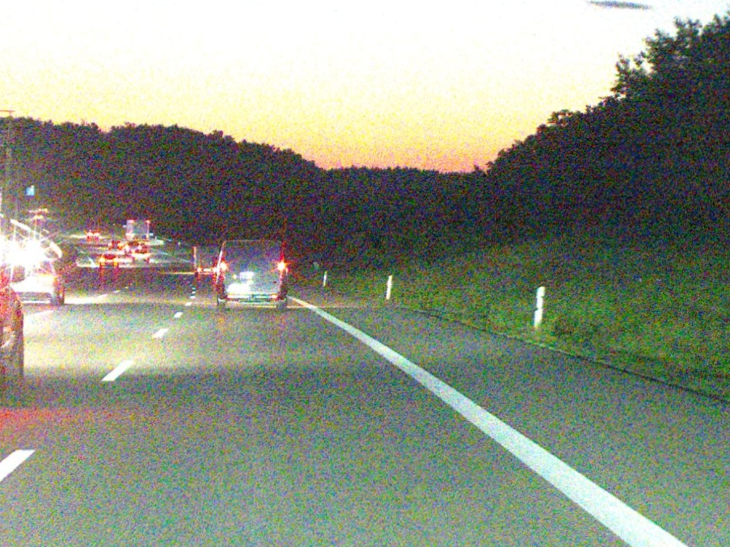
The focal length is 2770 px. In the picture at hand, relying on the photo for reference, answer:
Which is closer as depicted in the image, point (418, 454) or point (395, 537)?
point (395, 537)

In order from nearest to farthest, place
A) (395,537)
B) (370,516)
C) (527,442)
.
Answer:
(395,537)
(370,516)
(527,442)

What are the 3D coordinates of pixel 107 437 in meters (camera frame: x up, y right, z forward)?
(-1.33, -2.10, 22.54)

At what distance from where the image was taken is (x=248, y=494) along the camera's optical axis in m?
17.4

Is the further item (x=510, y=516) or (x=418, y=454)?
(x=418, y=454)

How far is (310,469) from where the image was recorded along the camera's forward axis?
763 inches

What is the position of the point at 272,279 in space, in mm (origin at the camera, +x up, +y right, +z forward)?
(-171, -2541, 75620)

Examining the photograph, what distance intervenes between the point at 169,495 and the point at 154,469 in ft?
6.71

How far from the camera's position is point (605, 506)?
17.1 meters

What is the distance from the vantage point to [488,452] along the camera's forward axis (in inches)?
845

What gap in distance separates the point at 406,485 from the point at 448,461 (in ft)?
7.26

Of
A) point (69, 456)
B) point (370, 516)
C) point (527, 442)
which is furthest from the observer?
point (527, 442)

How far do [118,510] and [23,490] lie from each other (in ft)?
4.71

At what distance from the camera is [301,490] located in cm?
1788

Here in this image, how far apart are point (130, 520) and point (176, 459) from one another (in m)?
4.62

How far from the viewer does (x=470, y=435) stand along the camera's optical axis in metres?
23.3

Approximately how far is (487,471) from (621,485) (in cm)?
131

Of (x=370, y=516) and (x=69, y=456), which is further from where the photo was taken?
(x=69, y=456)

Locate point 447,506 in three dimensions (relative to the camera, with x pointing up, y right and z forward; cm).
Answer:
(-140, 50, 1683)

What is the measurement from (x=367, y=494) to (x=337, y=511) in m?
1.17

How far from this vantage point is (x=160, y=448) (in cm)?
2140

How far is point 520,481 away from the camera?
1869 cm

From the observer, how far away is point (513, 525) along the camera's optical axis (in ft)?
51.4
